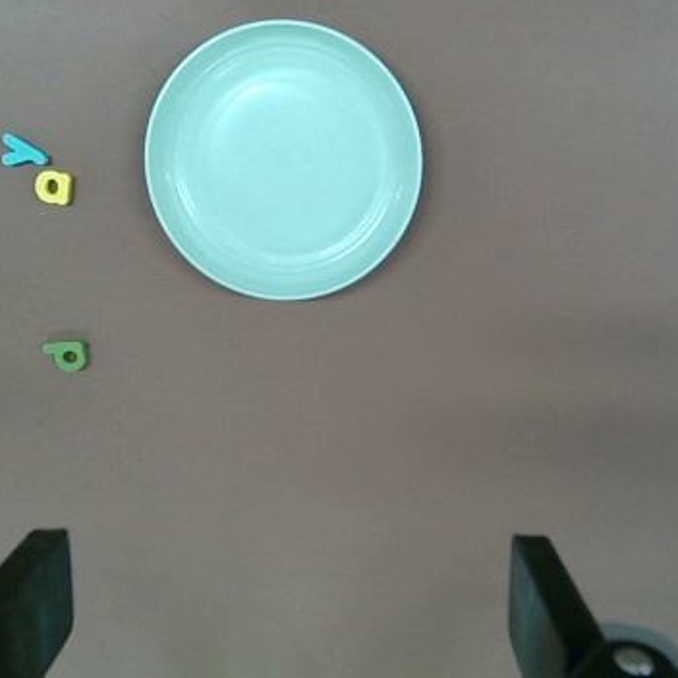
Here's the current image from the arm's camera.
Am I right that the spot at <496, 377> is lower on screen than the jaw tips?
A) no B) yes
A)

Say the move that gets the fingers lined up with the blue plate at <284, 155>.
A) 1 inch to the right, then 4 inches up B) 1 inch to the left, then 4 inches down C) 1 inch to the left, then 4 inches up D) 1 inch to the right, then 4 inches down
C)

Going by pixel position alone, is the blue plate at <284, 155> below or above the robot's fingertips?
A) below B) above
B)

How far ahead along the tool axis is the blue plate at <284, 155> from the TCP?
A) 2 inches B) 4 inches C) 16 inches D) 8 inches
C)

